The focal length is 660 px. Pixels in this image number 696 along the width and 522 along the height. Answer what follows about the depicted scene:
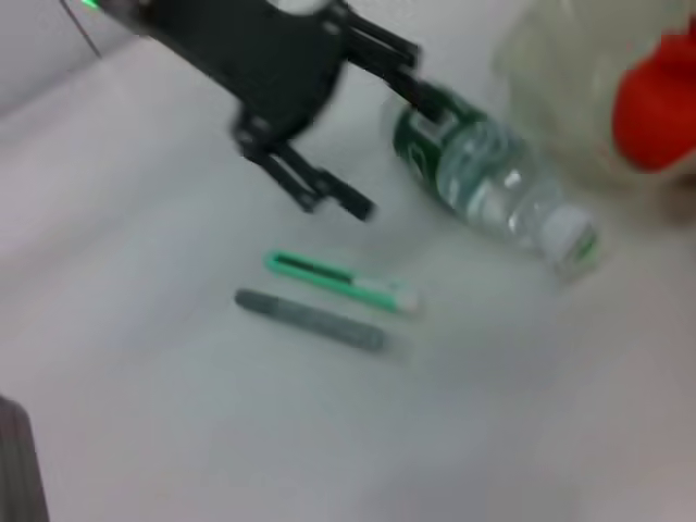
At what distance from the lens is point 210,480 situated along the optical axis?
36.9 centimetres

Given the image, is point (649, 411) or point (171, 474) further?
point (171, 474)

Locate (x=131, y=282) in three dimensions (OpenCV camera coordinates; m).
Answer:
(-0.169, 0.015, 0.499)

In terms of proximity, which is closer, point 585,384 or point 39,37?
point 585,384

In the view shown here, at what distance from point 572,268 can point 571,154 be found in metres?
0.076

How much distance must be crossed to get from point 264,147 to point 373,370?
142mm

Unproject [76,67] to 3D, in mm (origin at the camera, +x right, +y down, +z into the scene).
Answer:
(-326, -227, 777)

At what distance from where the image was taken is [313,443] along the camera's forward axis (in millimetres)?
365

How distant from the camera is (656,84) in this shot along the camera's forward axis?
15.29 inches

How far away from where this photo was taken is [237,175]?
54.6cm

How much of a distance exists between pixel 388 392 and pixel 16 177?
0.472m

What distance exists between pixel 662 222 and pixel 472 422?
0.167 meters

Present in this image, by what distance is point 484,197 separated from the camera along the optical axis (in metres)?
0.395

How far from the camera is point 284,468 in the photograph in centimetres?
36.1

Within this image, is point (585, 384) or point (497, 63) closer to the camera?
point (585, 384)

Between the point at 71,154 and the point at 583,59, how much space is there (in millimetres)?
474

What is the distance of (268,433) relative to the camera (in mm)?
378

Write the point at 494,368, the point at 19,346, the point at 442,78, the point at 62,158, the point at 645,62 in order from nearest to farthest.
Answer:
the point at 494,368 → the point at 645,62 → the point at 19,346 → the point at 442,78 → the point at 62,158

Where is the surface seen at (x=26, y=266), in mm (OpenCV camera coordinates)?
(-272, 4, 551)

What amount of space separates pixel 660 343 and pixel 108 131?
0.536 metres

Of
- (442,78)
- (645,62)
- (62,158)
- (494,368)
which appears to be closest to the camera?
(494,368)

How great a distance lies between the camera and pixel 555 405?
33.9 centimetres

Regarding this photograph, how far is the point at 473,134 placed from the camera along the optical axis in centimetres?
40.0
